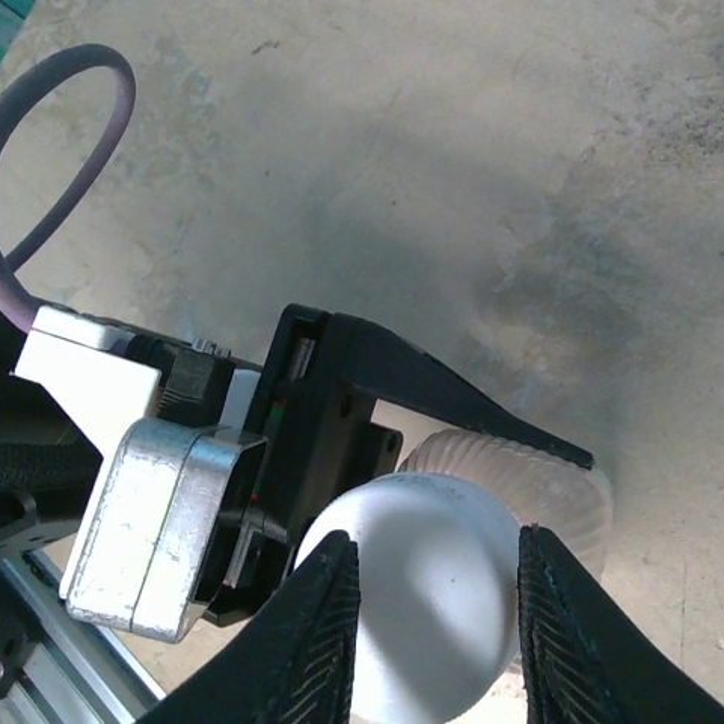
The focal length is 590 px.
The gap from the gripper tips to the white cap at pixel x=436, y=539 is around 0.4 centimetres.
